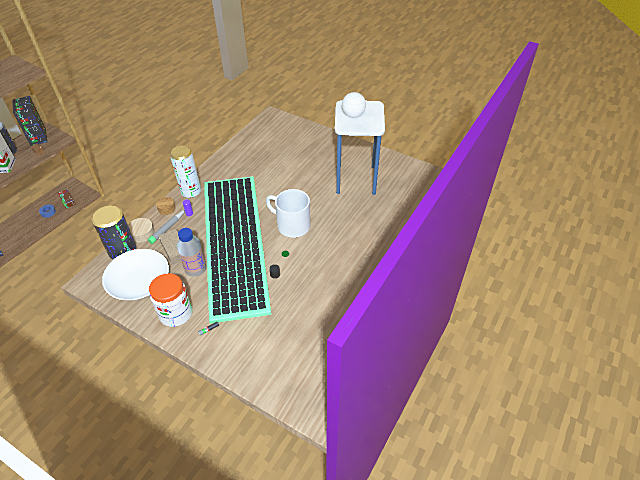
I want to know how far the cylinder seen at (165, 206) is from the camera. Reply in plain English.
The range from the camera to the cylinder seen at (165, 206) is 1.3 metres.
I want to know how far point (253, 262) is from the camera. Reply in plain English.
The range from the camera to point (253, 262) is 1.2 metres.
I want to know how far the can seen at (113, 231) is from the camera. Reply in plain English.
The range from the camera to the can seen at (113, 231) is 1.1 metres.
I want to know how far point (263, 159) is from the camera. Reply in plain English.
The range from the camera to point (263, 159) is 1.5 metres.
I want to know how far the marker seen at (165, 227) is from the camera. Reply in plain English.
The range from the camera to the marker seen at (165, 227) is 1.3 metres.
